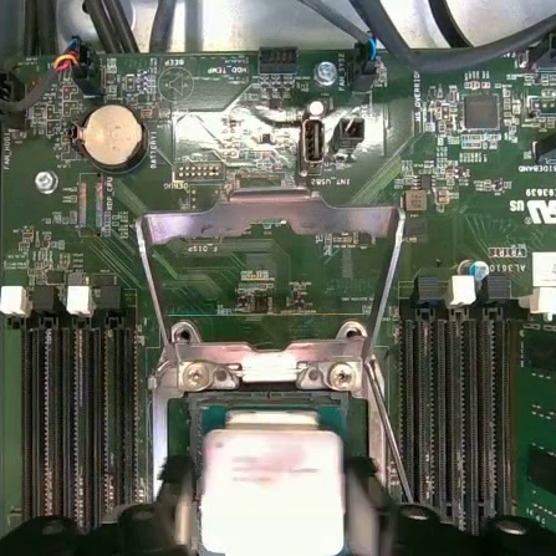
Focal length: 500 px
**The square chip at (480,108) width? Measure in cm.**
1.1 centimeters or so.

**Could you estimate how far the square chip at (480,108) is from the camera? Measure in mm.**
163 millimeters, roughly.

